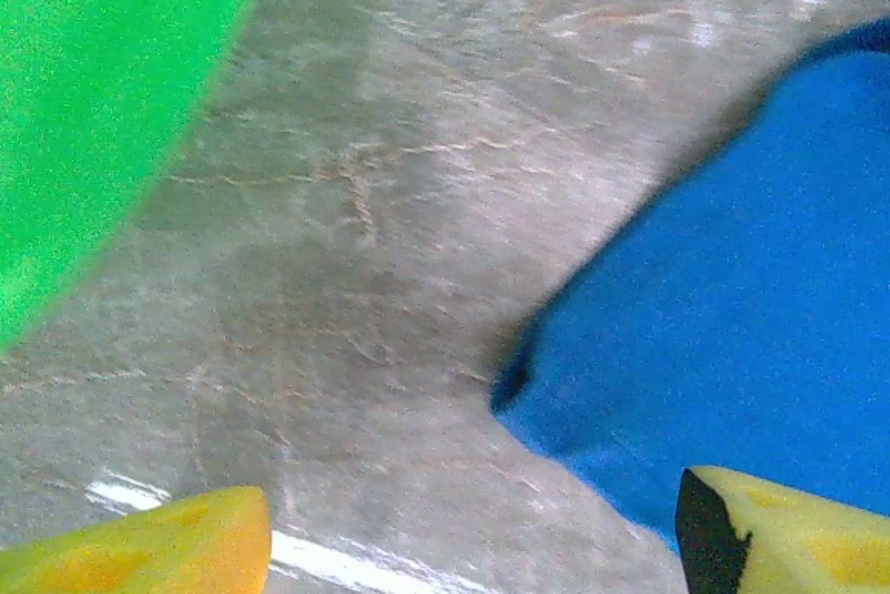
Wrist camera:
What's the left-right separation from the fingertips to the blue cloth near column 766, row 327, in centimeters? 7.2 cm to the right
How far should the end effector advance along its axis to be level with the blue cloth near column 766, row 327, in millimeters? 59 mm
